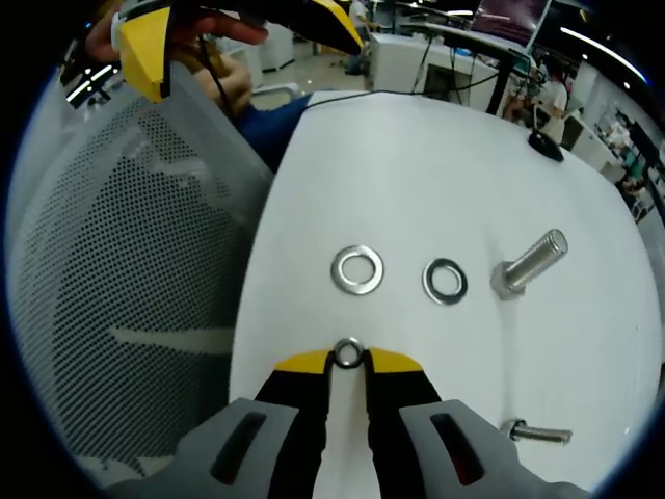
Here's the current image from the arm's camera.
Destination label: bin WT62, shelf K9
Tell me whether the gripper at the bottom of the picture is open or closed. Closed on a small metal ring
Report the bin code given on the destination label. The bin code is WT62.
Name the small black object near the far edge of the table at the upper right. A computer mouse
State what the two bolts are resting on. A white table
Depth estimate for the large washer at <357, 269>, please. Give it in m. 0.151
